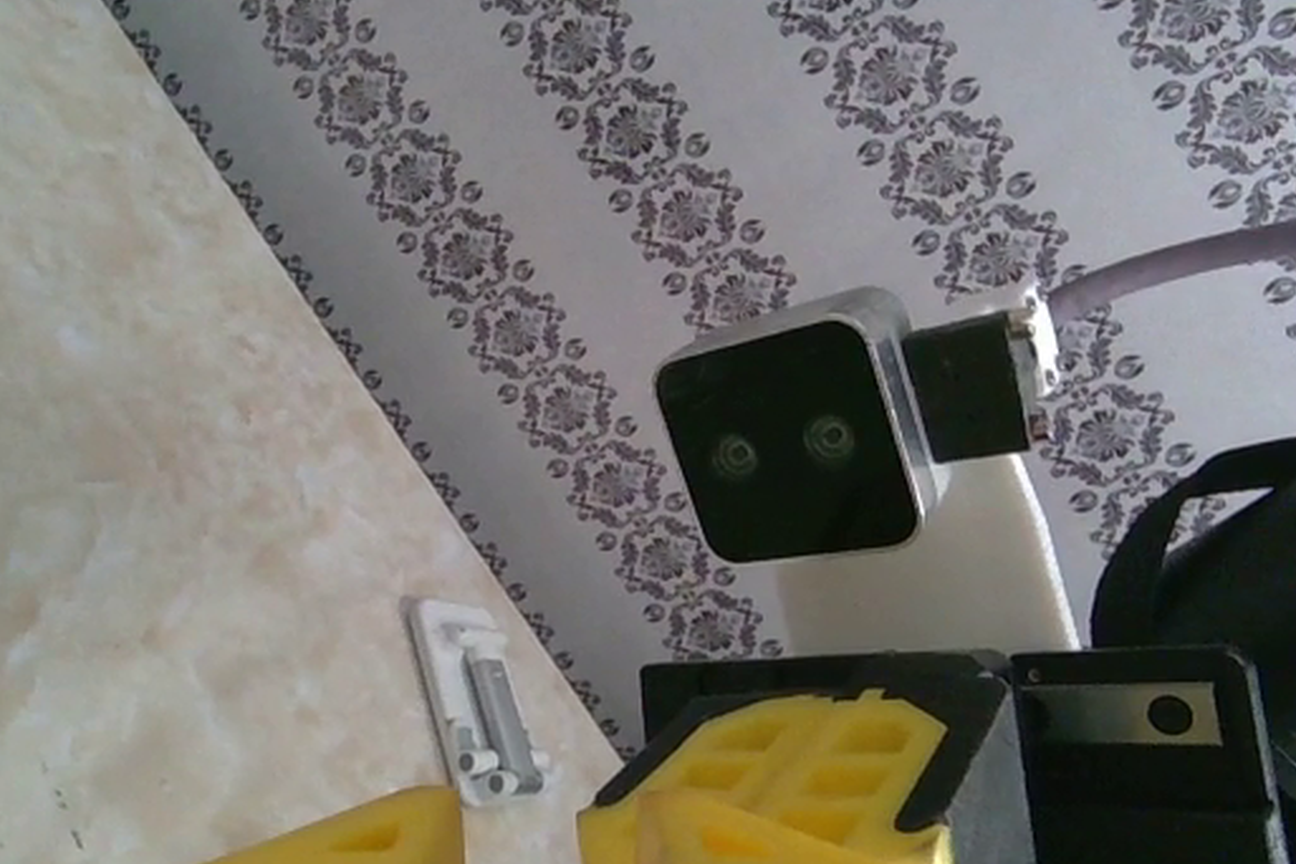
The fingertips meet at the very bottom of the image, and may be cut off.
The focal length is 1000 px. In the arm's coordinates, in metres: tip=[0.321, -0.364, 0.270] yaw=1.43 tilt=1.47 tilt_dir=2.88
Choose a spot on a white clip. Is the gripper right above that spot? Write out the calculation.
White clip: pixel (478, 703)
Going straight down, the gripper lands: below the picture
Error right in the picture ≈ 0.220 m
Error up in the picture ≈ 0.297 m
Picture right, in the arm's axes = (cos(yaw), sin(yaw)) = (cos(1.43), sin(1.43)) = (0.140, 0.990)
Picture up, in the arm's axes = (-sin(yaw), cos(yaw)) = (-0.990, 0.140)
Move = error right × picture right + error up × picture up = 0.220 × (0.140, 0.990) + 0.297 × (-0.990, 0.140) = (-0.263, 0.259) m
Target = tip + move = (0.321, -0.364) + (-0.263, 0.259) = (0.058, -0.105) m
Distance to move = √((-0.263)² + 0.259²) = 0.369 m
Lined up (within 0.02 m)? 0.369 ≥ 0.02, so no
